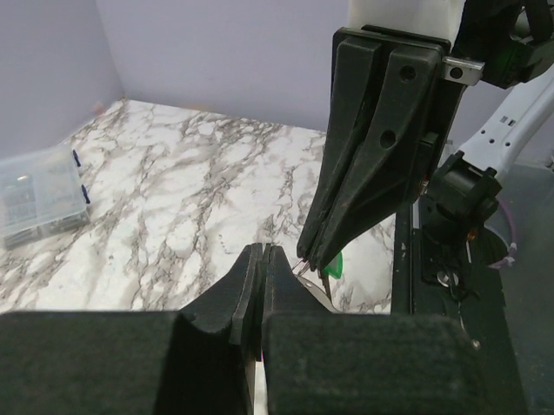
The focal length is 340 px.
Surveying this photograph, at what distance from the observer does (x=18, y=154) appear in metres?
0.660

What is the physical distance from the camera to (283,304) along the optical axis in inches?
3.27

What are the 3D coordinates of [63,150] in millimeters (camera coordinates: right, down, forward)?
(-402, -107, 643)

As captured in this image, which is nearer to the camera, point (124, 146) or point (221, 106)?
point (124, 146)

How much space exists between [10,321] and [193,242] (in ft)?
1.709

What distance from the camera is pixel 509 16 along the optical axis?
230 mm

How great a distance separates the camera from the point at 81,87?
772 millimetres

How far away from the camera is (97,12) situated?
2.544 ft

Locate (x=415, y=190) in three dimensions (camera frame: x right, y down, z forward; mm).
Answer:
(90, -11, 220)

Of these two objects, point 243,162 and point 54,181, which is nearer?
point 54,181

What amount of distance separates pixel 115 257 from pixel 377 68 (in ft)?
1.561

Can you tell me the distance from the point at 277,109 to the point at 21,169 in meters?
0.533

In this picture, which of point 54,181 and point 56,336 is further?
point 54,181

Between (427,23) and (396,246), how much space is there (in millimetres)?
425

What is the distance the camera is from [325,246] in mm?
192

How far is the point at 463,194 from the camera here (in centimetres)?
44.5

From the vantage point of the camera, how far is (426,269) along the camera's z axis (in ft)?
1.656

